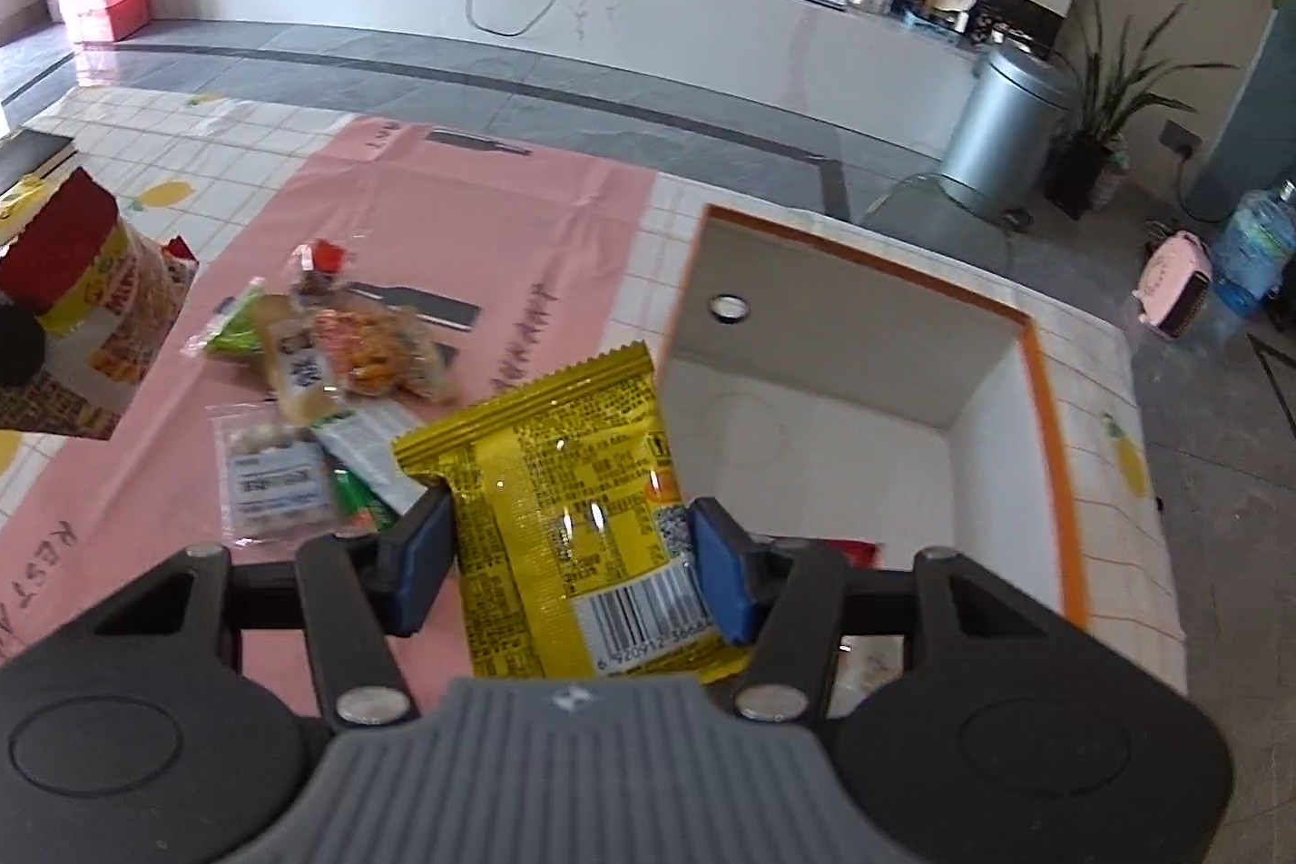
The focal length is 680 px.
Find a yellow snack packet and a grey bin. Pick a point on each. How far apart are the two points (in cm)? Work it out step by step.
Yellow snack packet: pixel (576, 491), depth ≈ 13.1 cm
Grey bin: pixel (1003, 137), depth ≈ 130.0 cm
Difference in the image plane ≈ 112.2 cm
Depth difference = 130.0 - 13.1 = 116.9 cm
Straight-line distance = sqrt(difference in the image plane^2 + depth difference^2) = sqrt(112.2^2 + 116.9^2) = 162.0 cm
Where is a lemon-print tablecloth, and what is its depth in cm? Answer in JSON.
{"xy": [150, 137], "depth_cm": 56.9}
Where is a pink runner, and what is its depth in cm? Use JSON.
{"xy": [495, 210], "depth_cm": 52.6}
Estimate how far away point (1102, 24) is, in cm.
133.1
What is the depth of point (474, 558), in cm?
12.7
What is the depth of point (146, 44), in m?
1.67
